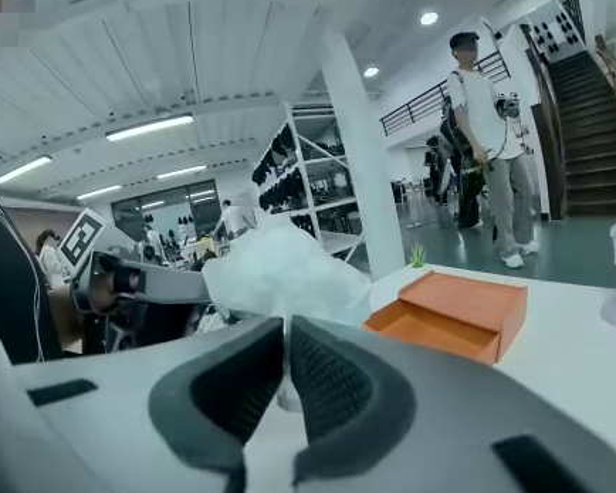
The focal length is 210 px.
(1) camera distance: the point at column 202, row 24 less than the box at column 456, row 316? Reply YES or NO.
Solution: NO
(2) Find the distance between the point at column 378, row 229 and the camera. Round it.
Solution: ~1.8 metres
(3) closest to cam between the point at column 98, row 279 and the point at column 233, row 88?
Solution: the point at column 98, row 279
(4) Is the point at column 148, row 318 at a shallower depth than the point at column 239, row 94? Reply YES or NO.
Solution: YES
